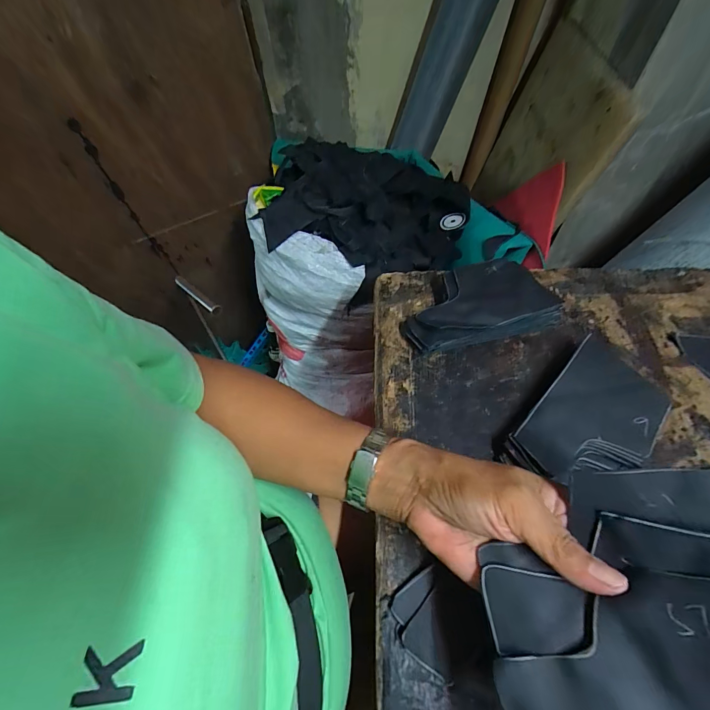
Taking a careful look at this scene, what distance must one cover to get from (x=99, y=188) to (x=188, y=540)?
2.619 ft

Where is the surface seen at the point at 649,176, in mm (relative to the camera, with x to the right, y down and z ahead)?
(418, -253, 502)

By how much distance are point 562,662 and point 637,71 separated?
1.936 ft

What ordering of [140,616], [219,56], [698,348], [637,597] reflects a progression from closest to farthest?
1. [140,616]
2. [637,597]
3. [698,348]
4. [219,56]

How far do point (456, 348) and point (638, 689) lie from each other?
0.247 meters

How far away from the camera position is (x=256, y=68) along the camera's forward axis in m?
0.666

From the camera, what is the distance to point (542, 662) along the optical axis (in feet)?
0.563

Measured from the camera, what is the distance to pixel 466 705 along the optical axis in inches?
8.61

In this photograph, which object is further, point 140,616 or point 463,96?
point 463,96

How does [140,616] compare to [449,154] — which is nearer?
[140,616]

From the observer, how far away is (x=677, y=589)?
159 mm

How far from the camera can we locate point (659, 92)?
41.2cm

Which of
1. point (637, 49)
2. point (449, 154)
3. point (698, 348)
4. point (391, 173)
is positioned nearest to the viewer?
point (698, 348)

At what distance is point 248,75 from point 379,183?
0.368m

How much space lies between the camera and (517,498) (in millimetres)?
191

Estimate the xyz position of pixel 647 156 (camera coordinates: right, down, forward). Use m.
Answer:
(0.392, -0.266, 0.476)

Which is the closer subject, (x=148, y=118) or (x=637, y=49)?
(x=637, y=49)

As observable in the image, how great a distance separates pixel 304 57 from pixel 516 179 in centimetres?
46.8

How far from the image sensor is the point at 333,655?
0.246 m

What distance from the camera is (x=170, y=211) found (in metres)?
0.773

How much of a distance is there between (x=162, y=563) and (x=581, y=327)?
389 mm

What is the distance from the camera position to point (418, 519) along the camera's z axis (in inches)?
8.73

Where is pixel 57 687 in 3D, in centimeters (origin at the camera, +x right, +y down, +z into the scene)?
(-8.6, 9.7, 10.3)
